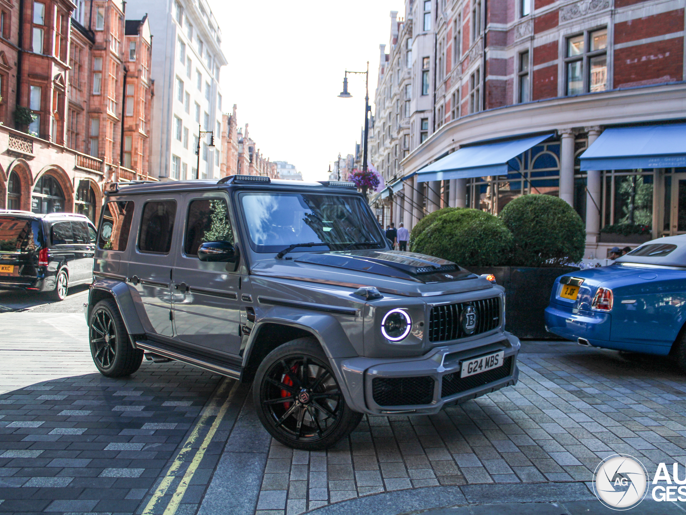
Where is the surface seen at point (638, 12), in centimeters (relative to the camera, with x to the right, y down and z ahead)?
(922, -764, 1675)

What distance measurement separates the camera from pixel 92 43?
35.9m

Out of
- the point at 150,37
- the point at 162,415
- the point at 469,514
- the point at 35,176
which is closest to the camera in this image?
the point at 469,514

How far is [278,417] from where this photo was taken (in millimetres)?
4035

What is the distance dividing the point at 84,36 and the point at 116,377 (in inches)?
1397

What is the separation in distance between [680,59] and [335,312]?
1706cm

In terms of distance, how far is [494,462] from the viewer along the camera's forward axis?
12.4ft

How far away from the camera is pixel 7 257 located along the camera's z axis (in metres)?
11.9

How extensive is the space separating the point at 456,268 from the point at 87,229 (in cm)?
1257

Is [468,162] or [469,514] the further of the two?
[468,162]

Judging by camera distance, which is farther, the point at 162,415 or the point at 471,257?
the point at 471,257

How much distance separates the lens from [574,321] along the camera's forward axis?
6224 millimetres

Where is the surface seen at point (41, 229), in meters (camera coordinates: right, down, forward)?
(-6.75, -0.63, 12.13)

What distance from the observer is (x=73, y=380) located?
19.4 feet

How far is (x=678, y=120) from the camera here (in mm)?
15880

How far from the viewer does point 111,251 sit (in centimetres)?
608

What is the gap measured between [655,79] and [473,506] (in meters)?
17.3

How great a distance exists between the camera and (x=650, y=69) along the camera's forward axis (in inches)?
650

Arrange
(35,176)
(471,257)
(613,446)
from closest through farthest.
1. (613,446)
2. (471,257)
3. (35,176)

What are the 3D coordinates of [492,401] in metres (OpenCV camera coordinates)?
(1.45, 1.39, 5.21)

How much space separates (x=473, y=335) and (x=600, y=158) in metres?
12.8

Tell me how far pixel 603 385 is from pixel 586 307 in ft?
2.90

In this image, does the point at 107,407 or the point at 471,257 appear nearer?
the point at 107,407
